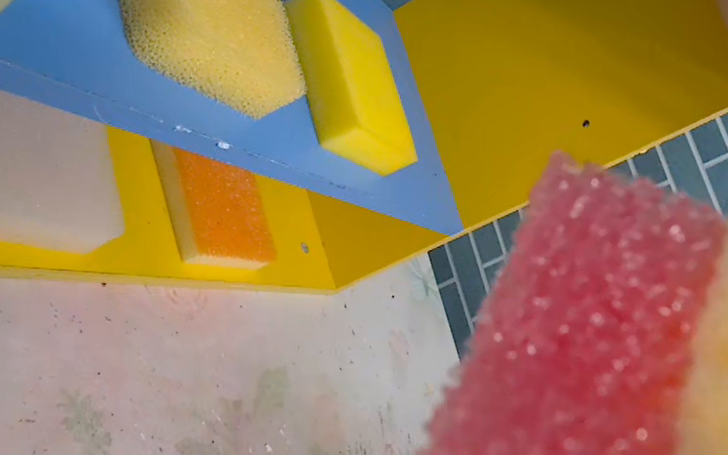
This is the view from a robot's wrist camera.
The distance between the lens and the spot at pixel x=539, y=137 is 19.3 inches.
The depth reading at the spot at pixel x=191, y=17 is 9.8 inches.
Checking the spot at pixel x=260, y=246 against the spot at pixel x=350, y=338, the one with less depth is the spot at pixel x=260, y=246.
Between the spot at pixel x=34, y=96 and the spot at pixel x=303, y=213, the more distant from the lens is the spot at pixel x=303, y=213.
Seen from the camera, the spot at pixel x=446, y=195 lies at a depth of 19.6 inches.
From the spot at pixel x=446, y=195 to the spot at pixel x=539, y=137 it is 3.5 inches.
